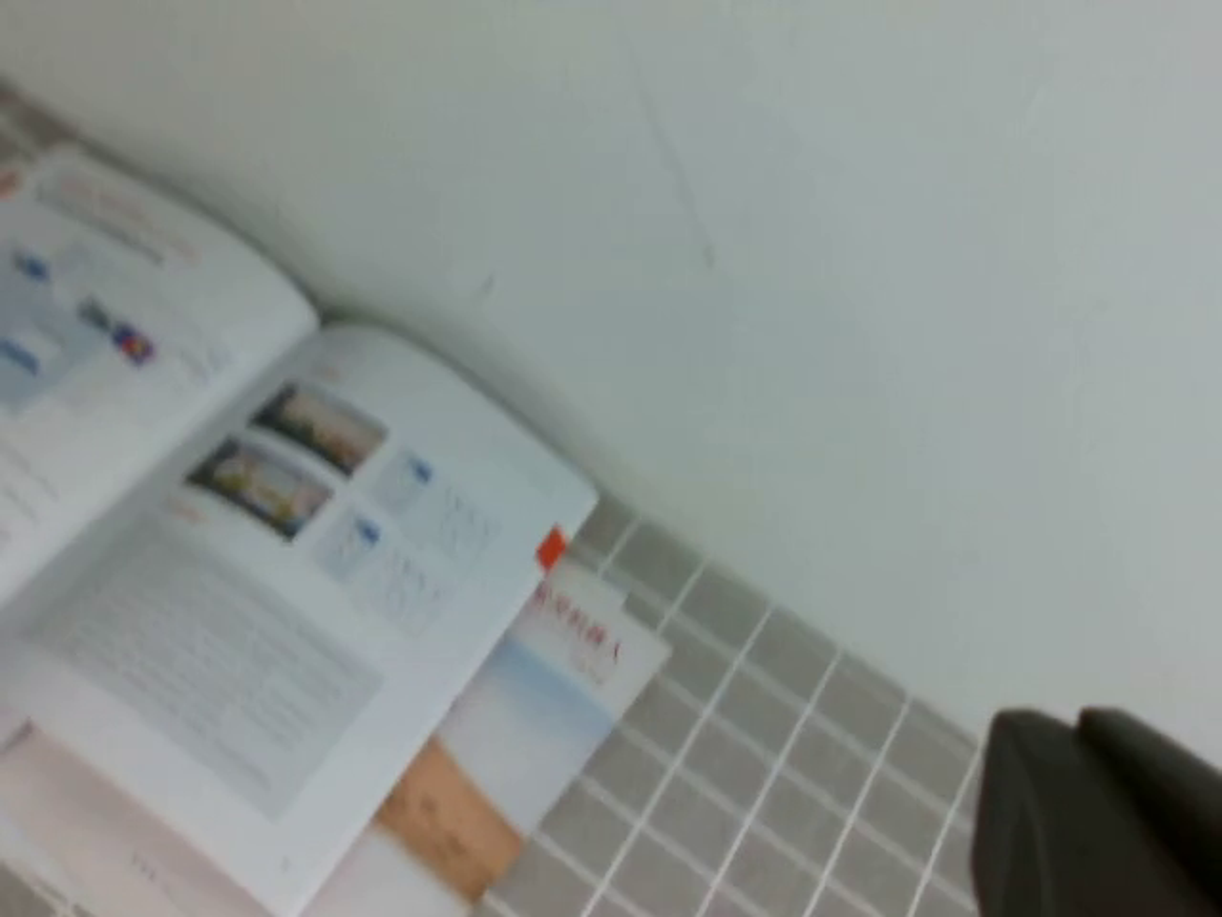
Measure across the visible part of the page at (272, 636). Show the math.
Real size ≈ 27.6 cm
Edge pixels: (140, 802), (471, 388)
Size in pixels = √((471 - 140)² + (802 - 388)²) = 530 px
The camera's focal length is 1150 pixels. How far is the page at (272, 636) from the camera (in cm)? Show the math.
Distance from the camera = focal length × real size / size in pixels = 1150 × 27.6 / 530 = 59.9 cm
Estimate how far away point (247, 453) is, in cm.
60.4
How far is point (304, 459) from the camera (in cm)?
61.0
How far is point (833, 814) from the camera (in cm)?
61.6
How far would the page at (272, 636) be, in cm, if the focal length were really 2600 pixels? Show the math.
Distance from the camera = focal length × real size / size in pixels = 2600 × 27.6 / 530 = 135.4 cm
